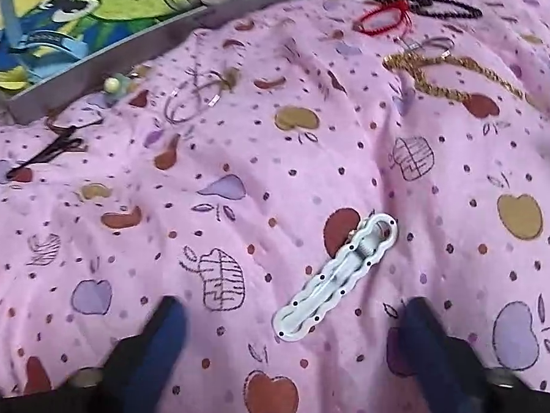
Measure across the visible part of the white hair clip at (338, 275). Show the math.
Physical size ≈ 5.9 cm
Edge pixels: (280, 339), (392, 217)
Size in pixels = √((392 − 280)² + (339 − 217)²) = 166 px
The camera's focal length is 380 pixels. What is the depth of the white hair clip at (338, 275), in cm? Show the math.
Depth = focal length × physical size ÷ size in pixels = 380 × 5.9 ÷ 166 = 13.5 cm
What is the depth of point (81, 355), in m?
0.106
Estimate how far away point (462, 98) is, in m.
0.155
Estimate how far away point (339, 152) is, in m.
0.154
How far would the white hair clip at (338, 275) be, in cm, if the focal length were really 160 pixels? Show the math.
Depth = focal length × physical size ÷ size in pixels = 160 × 5.9 ÷ 166 = 5.7 cm
